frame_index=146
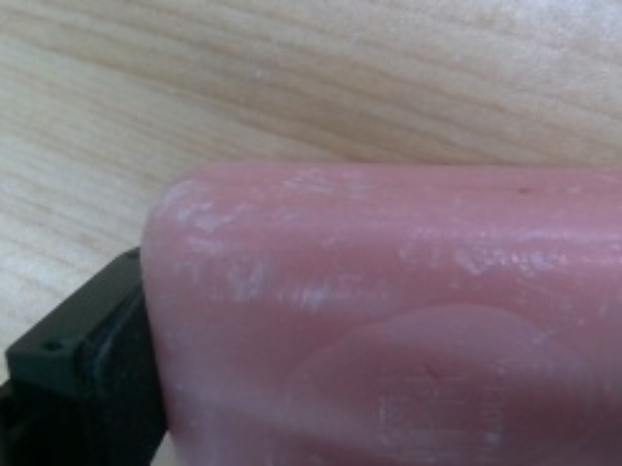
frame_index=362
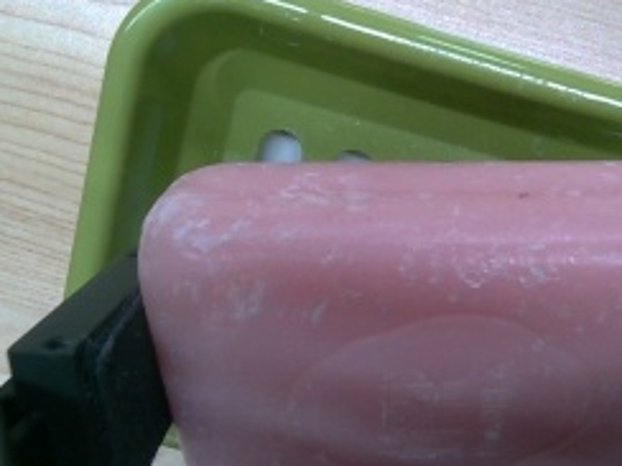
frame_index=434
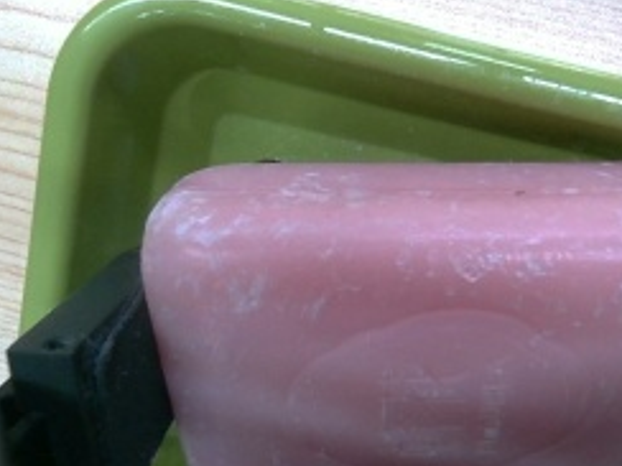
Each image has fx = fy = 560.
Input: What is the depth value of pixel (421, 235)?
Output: About 6.3 cm
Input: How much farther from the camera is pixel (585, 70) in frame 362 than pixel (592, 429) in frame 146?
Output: 5.7 cm
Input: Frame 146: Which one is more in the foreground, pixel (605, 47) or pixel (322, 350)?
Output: Pixel (322, 350)
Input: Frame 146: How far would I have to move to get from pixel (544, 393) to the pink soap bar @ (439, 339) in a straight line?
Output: About 1.6 cm
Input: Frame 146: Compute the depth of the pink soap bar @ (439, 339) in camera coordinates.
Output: About 6.5 cm
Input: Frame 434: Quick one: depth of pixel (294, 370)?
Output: About 7.2 cm
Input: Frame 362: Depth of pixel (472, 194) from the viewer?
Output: About 6.6 cm
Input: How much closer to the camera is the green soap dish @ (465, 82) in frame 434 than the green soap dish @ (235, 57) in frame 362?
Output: 4.5 cm
